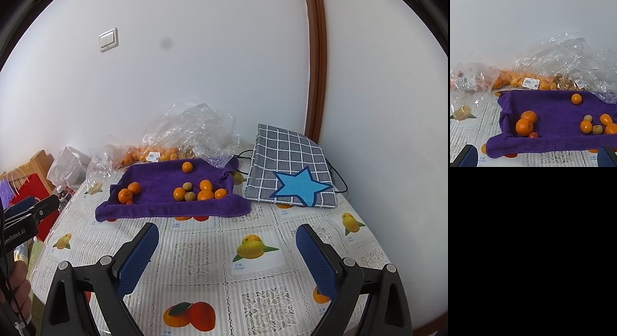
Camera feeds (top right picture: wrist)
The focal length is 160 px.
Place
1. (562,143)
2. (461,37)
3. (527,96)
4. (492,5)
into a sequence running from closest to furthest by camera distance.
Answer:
(562,143), (527,96), (492,5), (461,37)

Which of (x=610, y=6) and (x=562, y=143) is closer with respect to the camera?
(x=562, y=143)

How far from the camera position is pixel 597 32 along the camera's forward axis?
2.001ft

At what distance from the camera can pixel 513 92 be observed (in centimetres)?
50.3

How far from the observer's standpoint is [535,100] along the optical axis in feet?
1.661

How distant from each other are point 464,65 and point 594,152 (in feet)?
1.601

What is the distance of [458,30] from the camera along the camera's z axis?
0.583 meters

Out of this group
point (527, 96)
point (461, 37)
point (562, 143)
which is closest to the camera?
point (562, 143)

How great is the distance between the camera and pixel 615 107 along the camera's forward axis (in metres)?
0.449

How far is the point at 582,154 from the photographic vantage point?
33.7 cm

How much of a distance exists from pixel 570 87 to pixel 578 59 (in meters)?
0.105

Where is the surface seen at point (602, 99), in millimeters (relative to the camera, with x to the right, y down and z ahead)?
(221, 47, 494)

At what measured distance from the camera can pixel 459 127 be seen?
396 mm

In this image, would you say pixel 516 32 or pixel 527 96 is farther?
pixel 516 32

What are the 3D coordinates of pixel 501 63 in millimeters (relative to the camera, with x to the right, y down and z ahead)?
(-130, -83, 662)

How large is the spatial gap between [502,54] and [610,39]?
449 millimetres

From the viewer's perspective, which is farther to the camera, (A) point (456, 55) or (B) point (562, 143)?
(A) point (456, 55)

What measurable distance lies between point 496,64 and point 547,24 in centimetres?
26.0

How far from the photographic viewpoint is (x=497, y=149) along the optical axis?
32.0 cm

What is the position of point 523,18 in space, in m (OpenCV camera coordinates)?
(-0.040, -0.245, 0.579)

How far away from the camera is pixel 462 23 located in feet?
1.879

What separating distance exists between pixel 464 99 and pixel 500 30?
0.295 metres

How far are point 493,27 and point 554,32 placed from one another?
232mm
